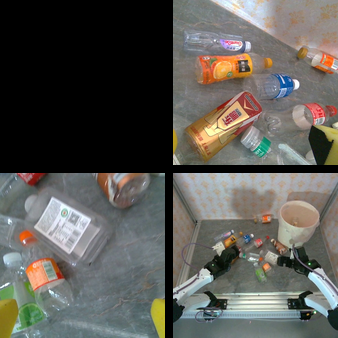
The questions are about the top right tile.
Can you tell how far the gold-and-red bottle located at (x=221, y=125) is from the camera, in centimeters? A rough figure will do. Around 22 cm
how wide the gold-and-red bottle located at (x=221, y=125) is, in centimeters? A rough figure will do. Around 6 cm
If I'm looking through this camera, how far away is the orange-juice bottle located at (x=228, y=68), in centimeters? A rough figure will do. Around 30 cm
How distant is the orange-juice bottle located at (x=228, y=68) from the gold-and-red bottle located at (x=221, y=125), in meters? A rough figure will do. Around 0.13 m
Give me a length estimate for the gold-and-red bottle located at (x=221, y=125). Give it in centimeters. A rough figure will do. Around 14 cm
